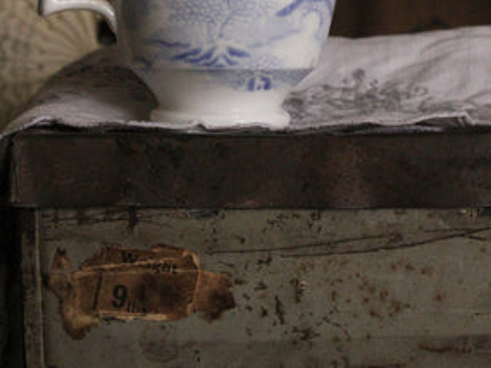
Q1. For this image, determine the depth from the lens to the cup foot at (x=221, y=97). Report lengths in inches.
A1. Somewhere near 20.9 inches.

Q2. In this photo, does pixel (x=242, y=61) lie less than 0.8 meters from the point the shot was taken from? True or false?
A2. true

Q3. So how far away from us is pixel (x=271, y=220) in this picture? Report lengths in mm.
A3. Approximately 501 millimeters.

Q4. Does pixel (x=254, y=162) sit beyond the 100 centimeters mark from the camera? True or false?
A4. false

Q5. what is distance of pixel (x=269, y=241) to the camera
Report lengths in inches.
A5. About 19.7 inches.

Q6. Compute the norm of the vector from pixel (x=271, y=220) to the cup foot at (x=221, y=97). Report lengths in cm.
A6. Just about 4.9 centimeters.

